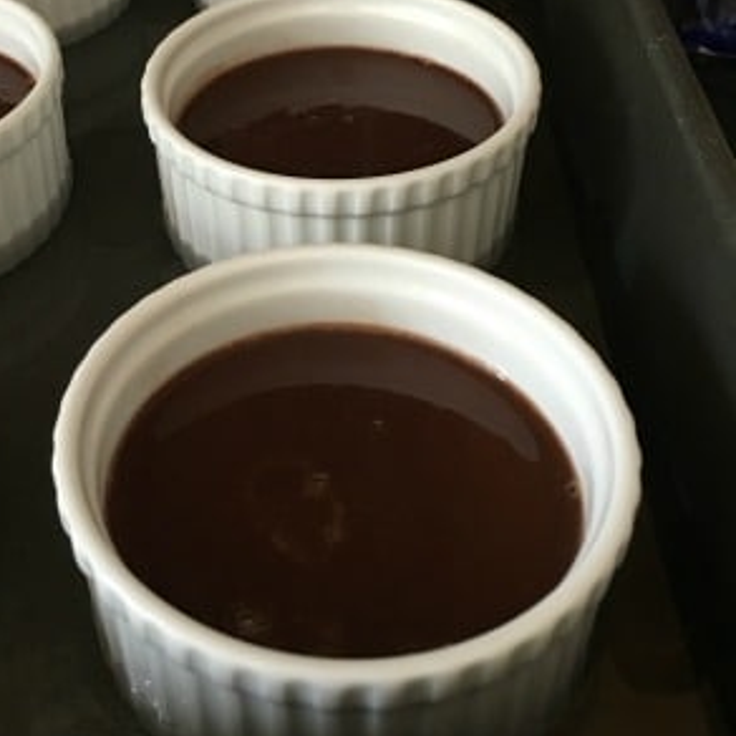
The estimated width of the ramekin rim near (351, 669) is 8.8 centimetres.
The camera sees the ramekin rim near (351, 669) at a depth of 30.7 centimetres.
